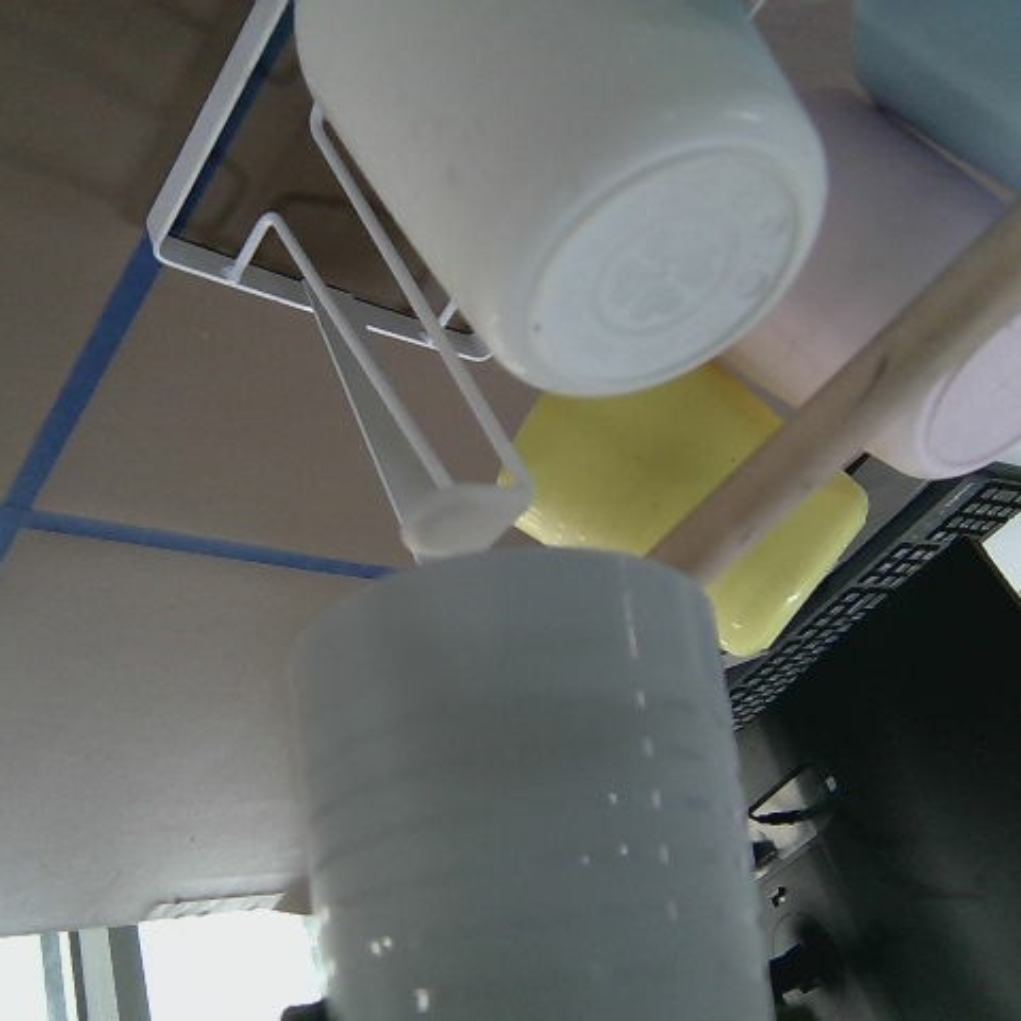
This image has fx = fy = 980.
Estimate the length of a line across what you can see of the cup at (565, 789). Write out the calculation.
Real span ≈ 5.7 cm
Endpoints: (309, 812), (737, 775)
Span in the image = √((737 - 309)² + (812 - 775)²) = 430 px
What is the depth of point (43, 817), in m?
0.545
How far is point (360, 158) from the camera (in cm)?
17.5
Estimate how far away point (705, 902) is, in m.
0.119
